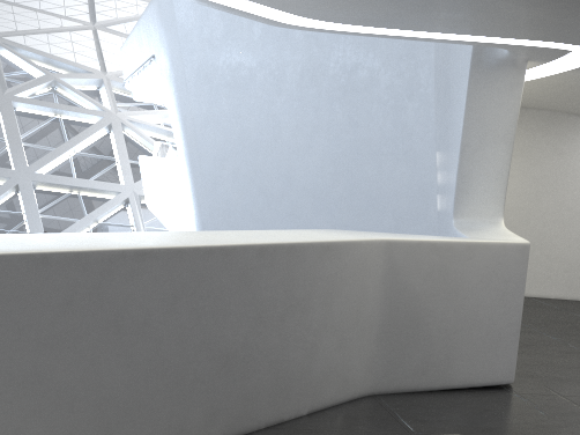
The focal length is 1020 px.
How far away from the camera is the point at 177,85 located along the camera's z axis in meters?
23.1

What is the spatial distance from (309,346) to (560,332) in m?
8.14

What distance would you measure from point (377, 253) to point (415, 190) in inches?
245

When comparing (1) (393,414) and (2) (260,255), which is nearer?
(2) (260,255)

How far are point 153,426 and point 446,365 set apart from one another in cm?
449

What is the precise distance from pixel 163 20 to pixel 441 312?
14.5m

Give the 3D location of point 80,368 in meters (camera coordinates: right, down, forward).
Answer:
(-1.43, 1.03, 7.13)

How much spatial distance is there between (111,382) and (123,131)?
146ft

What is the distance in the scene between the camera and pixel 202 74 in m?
22.0

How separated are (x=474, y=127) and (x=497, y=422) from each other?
4.40m

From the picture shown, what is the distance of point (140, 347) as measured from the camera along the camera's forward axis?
25.0 feet

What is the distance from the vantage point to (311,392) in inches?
387

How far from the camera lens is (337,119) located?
18.3 metres

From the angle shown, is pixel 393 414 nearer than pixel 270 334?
No

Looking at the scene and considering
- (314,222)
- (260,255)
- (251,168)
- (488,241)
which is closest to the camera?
(260,255)

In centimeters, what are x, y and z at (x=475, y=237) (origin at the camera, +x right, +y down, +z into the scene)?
(226, 25, 1237)

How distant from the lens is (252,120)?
20.5 metres

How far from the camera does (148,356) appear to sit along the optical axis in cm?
772

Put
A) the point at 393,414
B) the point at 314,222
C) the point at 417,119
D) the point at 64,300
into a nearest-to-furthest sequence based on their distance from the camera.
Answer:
the point at 64,300 < the point at 393,414 < the point at 417,119 < the point at 314,222

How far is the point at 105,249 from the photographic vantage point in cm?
721

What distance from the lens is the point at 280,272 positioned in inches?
358

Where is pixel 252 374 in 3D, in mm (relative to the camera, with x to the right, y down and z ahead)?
(-321, 1357, 8931)
